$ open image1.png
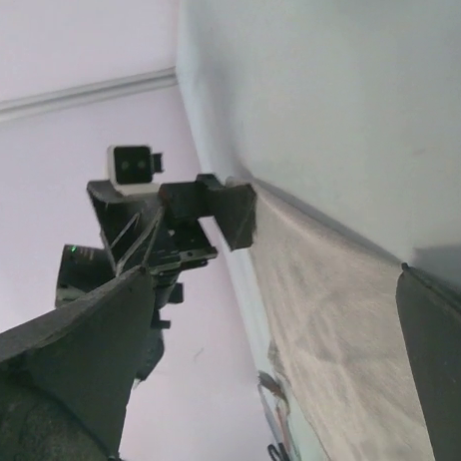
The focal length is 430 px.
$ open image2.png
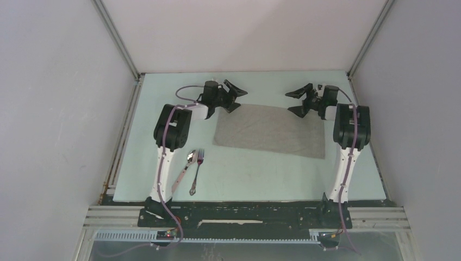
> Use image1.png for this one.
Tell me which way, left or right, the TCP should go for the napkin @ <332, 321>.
right
